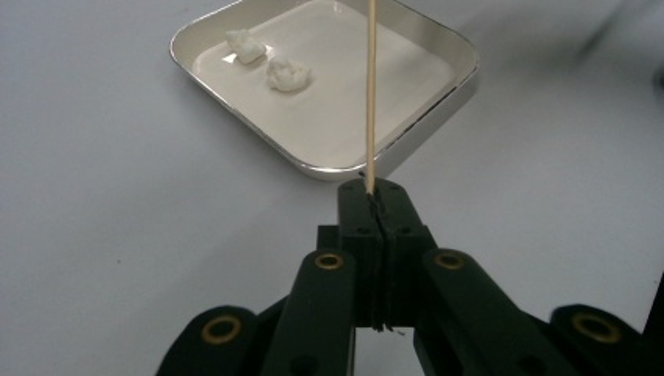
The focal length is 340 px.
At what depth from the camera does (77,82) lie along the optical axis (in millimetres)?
201

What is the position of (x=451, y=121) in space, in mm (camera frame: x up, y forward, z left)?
(40, 204, -73)

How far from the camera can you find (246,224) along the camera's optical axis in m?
0.157

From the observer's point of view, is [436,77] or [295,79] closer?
[295,79]

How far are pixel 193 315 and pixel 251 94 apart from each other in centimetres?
12.6

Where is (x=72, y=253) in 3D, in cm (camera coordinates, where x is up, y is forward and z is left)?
(-2.8, 14.4, 11.1)

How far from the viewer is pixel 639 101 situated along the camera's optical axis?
0.741 feet

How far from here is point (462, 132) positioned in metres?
0.199

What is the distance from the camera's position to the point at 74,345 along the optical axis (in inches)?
4.92

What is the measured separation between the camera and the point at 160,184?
0.166 m

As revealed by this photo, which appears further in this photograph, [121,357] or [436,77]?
[436,77]

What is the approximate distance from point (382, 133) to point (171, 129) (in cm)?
11.7

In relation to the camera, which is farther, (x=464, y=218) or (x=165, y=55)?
(x=165, y=55)

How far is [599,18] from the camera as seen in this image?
283 mm

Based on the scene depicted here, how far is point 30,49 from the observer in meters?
0.215

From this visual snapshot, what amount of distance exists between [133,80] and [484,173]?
212 millimetres

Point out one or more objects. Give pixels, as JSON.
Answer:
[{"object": "thin wooden skewer", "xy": [371, 94]}]

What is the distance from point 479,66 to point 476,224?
129 millimetres
